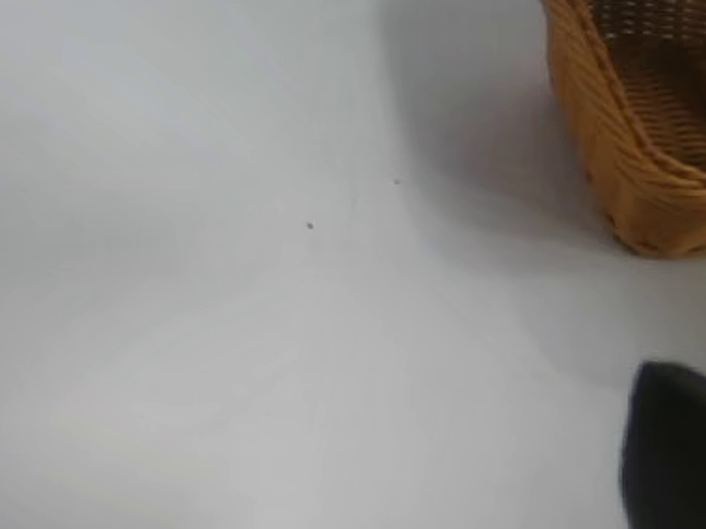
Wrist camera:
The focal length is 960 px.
The point at (146, 166) is how far from the camera in cm? 46.7 cm.
What's the spatial distance between the point at (146, 166) and the point at (453, 313) in cm? 16.5 cm.
the point at (341, 157) further than 98 cm from cam No.
farther from camera: the point at (453, 313) or the point at (408, 23)? The point at (408, 23).
Camera distance of the point at (248, 425) in cm? 39.4 cm.
Guess how far the point at (580, 267) is from the lens. [cm] 46.0 cm.
